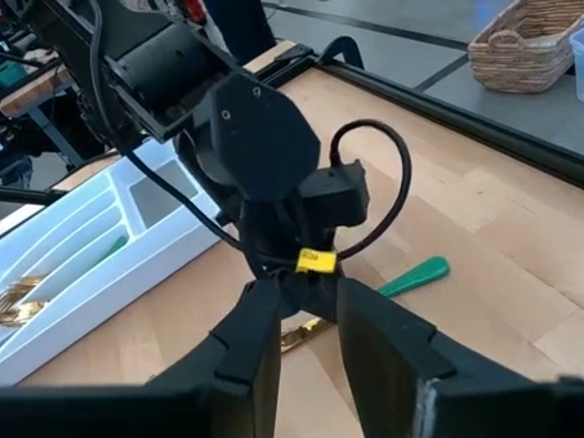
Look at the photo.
To be level with the green handle at (432, 269), the gripper must still advance 25 cm.
Measured left/right from the fingertips, the green handle at (432, 269) sits 14 cm to the right.
